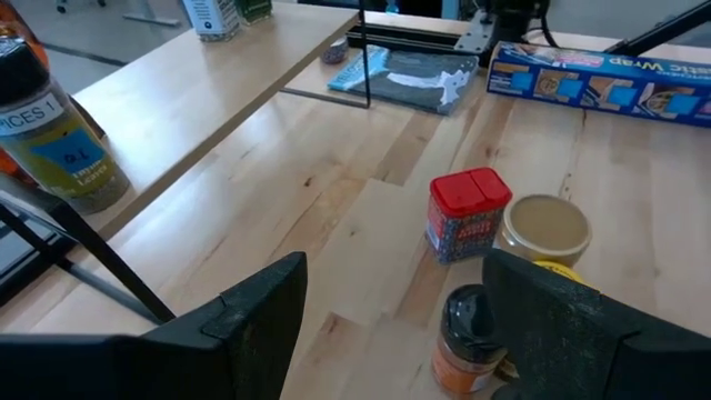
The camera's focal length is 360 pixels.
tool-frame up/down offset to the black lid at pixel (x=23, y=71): Up: 5.6 cm
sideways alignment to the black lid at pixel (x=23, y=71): Left: 18.7 cm
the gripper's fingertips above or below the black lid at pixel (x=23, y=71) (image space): Below
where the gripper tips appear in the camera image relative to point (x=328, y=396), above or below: Above
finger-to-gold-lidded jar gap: 18.7 cm
